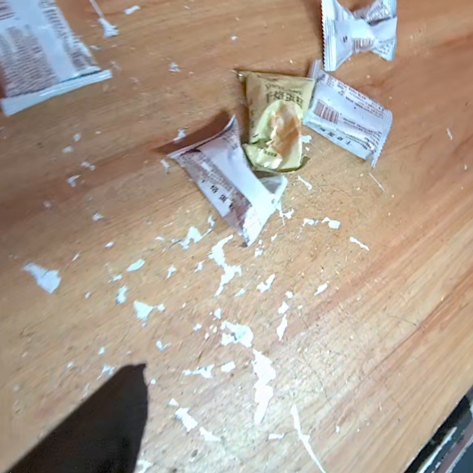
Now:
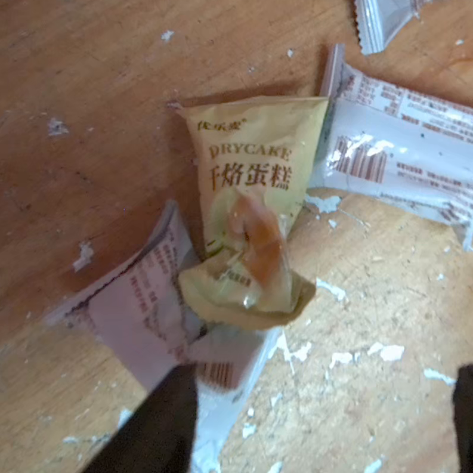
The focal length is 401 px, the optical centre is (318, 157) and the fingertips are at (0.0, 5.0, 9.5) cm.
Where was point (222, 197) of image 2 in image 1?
[272, 105]
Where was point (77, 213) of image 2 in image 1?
[180, 113]
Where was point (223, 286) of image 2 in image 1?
[261, 157]
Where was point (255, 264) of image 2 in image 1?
[279, 146]
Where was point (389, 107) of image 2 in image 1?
[340, 92]
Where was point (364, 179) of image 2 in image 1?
[328, 121]
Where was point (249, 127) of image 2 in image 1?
[281, 81]
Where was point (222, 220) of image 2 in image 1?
[267, 120]
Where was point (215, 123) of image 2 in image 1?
[264, 77]
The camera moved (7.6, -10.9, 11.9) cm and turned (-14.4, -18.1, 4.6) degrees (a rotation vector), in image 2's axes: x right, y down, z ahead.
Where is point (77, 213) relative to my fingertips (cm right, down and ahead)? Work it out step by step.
In image 1: (180, 113)
Lens distortion: small
Without the rotation = (180, 113) rotated by (14.4, 18.1, -4.6) degrees = (301, 17)
Parallax in x = 301 - 77 = 224 px
Pixels from centre = 301 - 318 = -17 px
Depth = (focal length * move right - pixels from centre * move ahead) / parallax = (401 * 7.6 - (-17) * 11.9) / 224 = (3047.6 - (-202.3)) / 224 = 3249.9 / 224 = 14.5 cm
Right of the camera = (x - centre x) * depth / focal length = (77 - 318) * 14.5 / 401 = -8.7 cm
Down from the camera = (y - centre y) * depth / focal length = (213 - 157) * 14.5 / 401 = 2.0 cm
From the fingertips = (right, down, depth) - fingertips = (-8.7, 2.0, 14.5) - (0.0, 5.0, 9.5) = (-8.7, -3.0, 5.0) cm
Between the fingers? no
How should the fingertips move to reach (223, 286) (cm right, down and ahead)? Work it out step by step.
In image 1: (261, 157)
Lens distortion: small
Without the rotation = (261, 157) rotated by (14.4, 18.1, -4.6) degrees = (386, 53)
Parallax in y = 53 - 286 = -233 px
Pixels from centre = 53 - 157 = -104 px
Depth = (focal length * move down - pixels from centre * move ahead) / parallax = (401 * (-10.9) - (-104) * 11.9) / (-233) = (-4370.9 - (-1237.6)) / (-233) = -3133.3 / (-233) = 13.4 cm
Right of the camera ≈ -3.2 cm
Down from the camera ≈ 4.1 cm
From the fingertips = (right, down, depth) - fingertips = (-3.2, 4.1, 13.4) - (0.0, 5.0, 9.5) = (-3.2, -0.9, 3.9) cm
Between the fingers? no
